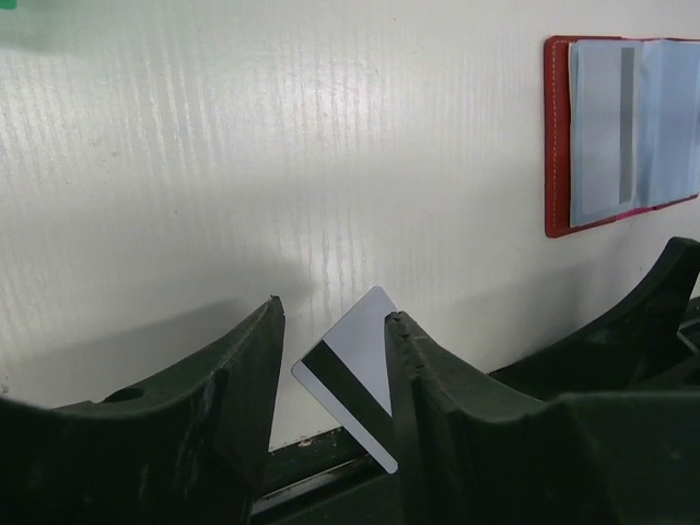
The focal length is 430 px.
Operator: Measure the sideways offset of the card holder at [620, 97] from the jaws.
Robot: 15.6 cm right.
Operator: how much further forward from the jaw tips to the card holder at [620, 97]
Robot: 14.3 cm.
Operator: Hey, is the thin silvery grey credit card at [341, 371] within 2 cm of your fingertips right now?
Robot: No.
